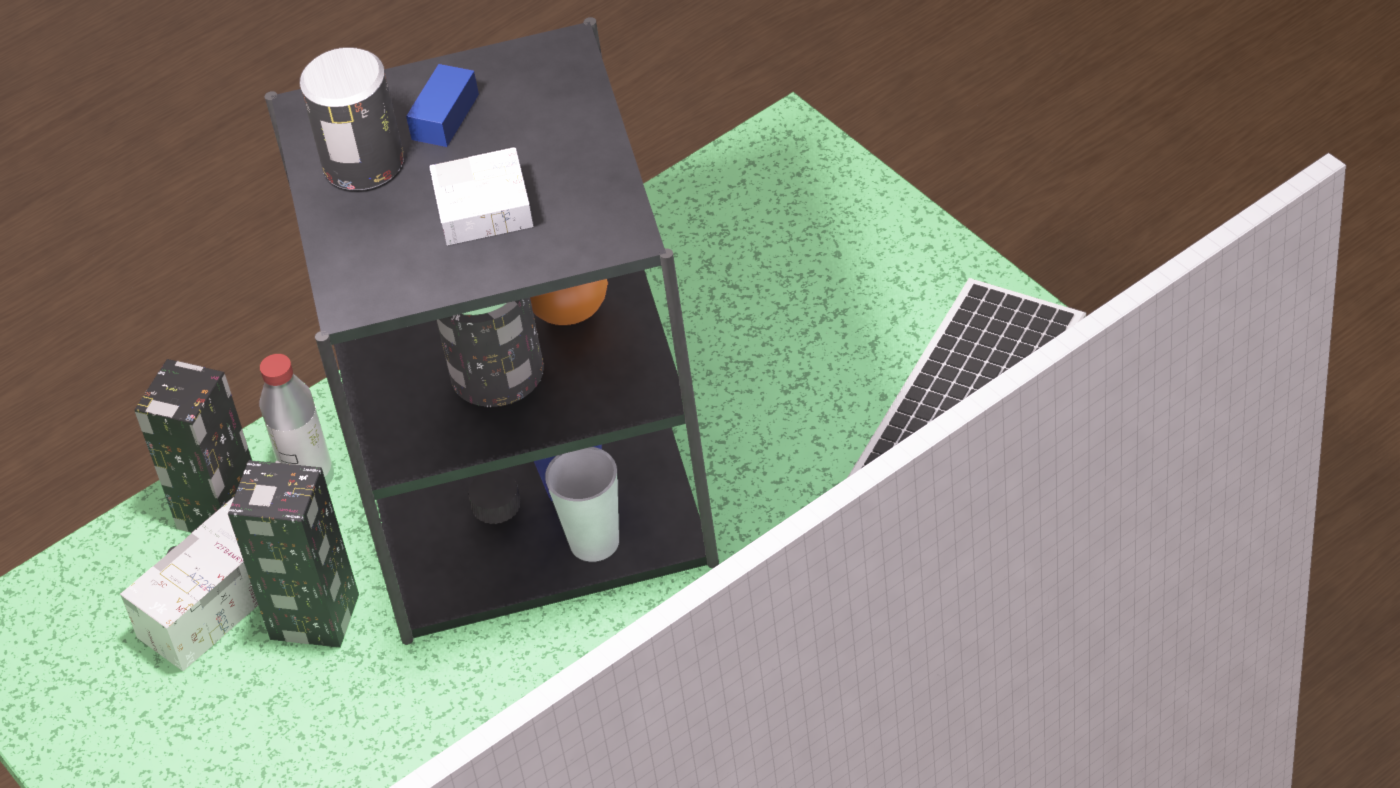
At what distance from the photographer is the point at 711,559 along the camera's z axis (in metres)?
2.885

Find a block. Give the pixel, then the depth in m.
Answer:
(442,105), 2.689 m

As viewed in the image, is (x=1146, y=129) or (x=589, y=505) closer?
(x=589, y=505)

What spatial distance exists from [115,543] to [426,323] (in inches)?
16.40

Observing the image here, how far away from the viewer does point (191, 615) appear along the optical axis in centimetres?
284.3

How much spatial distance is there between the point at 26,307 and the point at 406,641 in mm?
1888

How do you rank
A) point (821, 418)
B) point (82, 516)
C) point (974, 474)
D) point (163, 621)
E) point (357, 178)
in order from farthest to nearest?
point (82, 516) → point (821, 418) → point (163, 621) → point (357, 178) → point (974, 474)

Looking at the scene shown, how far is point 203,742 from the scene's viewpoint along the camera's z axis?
2.817m

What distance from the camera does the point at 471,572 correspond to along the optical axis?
114.34 inches

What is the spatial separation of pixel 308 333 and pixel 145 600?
5.402 feet

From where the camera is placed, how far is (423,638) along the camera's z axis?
2.873m

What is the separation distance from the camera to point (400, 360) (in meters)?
2.813

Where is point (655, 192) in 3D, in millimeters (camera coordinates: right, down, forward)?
(-48, -218, 3248)

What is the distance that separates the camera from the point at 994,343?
303.1cm

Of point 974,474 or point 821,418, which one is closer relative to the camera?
point 974,474

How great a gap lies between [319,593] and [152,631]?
0.578 feet

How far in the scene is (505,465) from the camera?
8.947 ft

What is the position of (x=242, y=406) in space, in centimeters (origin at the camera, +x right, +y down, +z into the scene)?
(-66.8, 1.8, 438.2)
